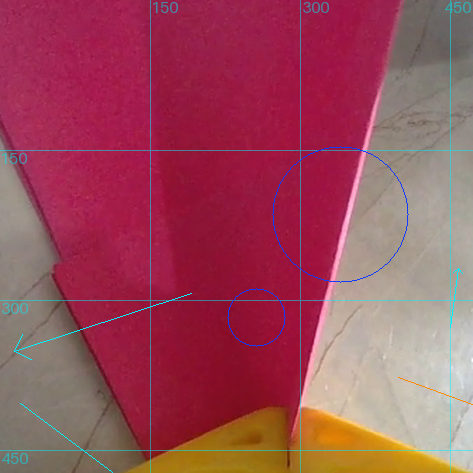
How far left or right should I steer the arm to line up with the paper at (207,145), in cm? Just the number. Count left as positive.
+1.4
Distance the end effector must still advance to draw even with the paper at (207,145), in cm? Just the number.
2.4
